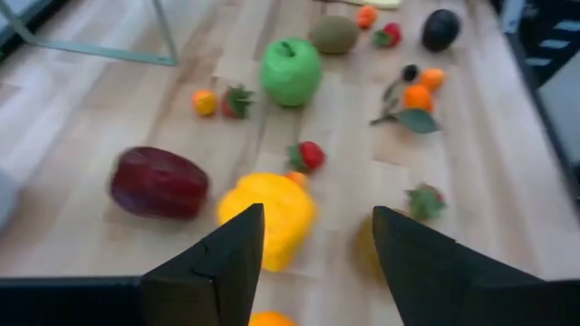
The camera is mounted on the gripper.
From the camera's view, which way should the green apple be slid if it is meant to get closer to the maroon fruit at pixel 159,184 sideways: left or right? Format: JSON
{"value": "left"}
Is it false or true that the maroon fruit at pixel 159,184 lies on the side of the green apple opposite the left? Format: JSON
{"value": "false"}
